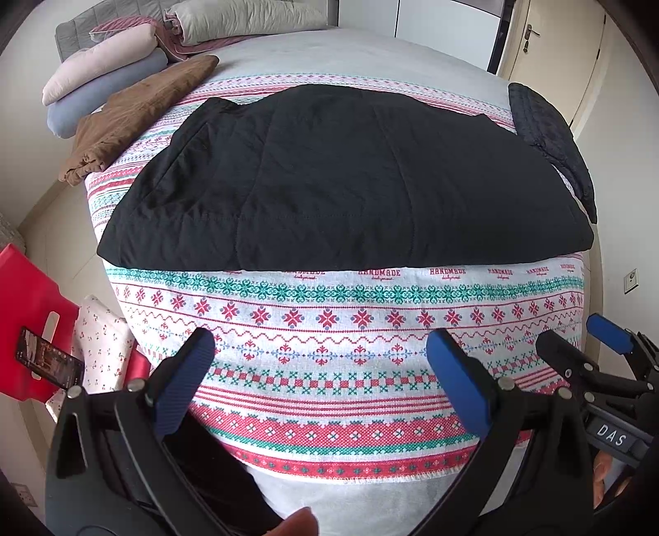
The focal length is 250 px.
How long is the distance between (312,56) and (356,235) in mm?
802

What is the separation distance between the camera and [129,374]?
29.0 cm

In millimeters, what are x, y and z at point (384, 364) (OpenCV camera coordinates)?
(48, 77, 178)

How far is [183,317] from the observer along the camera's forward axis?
198 mm

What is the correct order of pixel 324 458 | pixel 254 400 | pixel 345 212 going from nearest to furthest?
pixel 324 458
pixel 254 400
pixel 345 212

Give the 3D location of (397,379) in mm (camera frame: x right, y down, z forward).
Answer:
(57, 86, 167)

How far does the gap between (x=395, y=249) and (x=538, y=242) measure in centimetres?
18.8

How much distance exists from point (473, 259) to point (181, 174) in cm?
31.1

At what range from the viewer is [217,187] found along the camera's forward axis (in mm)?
224

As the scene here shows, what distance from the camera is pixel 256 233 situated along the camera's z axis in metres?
0.194

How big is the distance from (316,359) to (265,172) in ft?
0.562

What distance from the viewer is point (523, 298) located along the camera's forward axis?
197 mm

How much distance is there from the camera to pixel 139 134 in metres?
0.384

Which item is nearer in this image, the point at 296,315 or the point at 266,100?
the point at 296,315

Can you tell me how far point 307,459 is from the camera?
130 mm

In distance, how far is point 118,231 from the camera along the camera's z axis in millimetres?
187

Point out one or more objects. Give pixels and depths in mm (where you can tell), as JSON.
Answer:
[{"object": "patterned bed cover", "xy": [330, 326], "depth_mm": 195}, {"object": "large black quilted garment", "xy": [342, 182], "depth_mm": 205}, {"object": "phone", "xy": [47, 363]}, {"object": "brown folded cloth", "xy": [136, 111], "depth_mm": 385}, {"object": "red box", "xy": [27, 292]}]

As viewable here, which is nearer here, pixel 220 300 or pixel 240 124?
pixel 220 300
